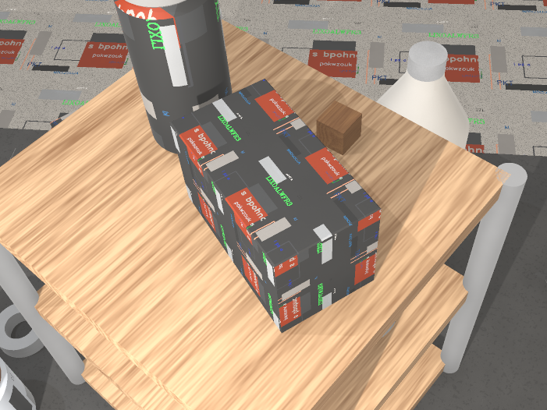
> Which is farther away in this picture, point 367,358 or the box located at 278,203?
point 367,358
> Work out how far point 527,231 is from the camera's viewpoint. I need it in inches.
32 inches
> Find the depth of the block located at 339,127. I need it in inches.
19 inches
> Determine the distance from the box located at 278,203 to point 96,249. I need it in inches.
6 inches
